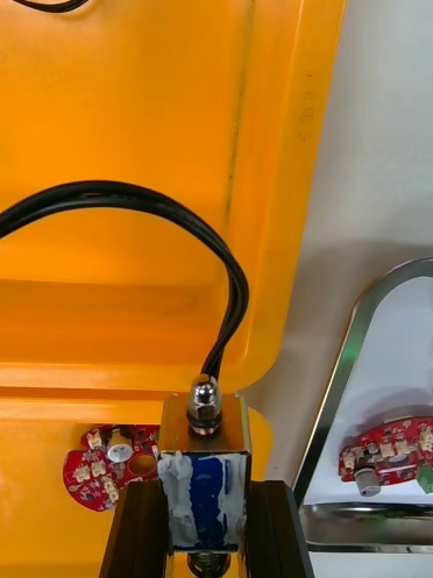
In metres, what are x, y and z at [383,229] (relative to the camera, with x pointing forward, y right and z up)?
(0.260, 0.095, 0.034)

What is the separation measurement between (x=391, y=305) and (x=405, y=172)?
82 millimetres

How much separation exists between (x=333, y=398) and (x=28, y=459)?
0.704ft

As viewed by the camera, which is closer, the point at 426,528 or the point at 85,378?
the point at 85,378

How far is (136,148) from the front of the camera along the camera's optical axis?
224mm

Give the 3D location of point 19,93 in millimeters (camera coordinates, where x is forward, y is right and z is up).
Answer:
(206, -91, 90)

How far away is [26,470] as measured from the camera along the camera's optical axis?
12.81 inches

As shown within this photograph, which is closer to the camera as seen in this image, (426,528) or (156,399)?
(156,399)

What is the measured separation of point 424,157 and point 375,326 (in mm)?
105

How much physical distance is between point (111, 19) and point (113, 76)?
0.076 feet

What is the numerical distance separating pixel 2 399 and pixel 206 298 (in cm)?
11.6

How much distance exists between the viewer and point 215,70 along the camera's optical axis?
20.9 cm

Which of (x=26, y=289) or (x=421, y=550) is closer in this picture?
(x=26, y=289)

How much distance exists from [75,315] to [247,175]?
4.43 inches

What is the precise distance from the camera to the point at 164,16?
19.6 cm

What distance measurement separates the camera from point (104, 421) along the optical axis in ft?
0.731

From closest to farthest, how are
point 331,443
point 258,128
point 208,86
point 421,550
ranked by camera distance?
point 258,128 < point 208,86 < point 331,443 < point 421,550

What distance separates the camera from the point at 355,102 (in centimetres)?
22.4

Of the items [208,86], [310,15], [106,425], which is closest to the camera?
[310,15]

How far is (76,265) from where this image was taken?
0.824 ft

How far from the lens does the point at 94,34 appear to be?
0.197m

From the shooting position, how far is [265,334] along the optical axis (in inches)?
8.05

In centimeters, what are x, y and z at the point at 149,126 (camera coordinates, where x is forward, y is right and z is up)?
(21.9, -3.2, 7.9)
